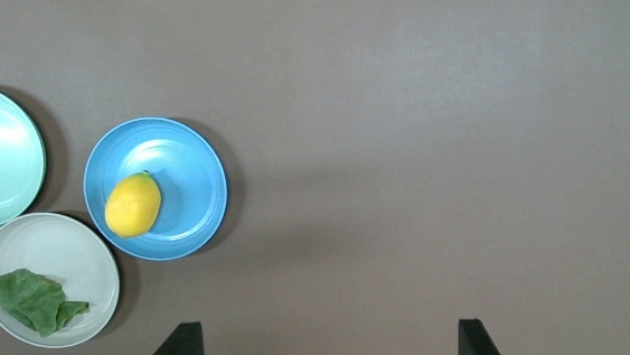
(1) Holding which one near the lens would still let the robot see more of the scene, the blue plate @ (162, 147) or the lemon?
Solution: The lemon.
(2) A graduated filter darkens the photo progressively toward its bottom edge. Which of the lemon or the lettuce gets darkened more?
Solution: The lettuce.
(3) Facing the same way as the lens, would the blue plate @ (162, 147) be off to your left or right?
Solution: Left.
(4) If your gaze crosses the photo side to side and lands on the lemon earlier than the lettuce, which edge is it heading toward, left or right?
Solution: Left.
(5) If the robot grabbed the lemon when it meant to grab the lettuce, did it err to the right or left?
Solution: Right.
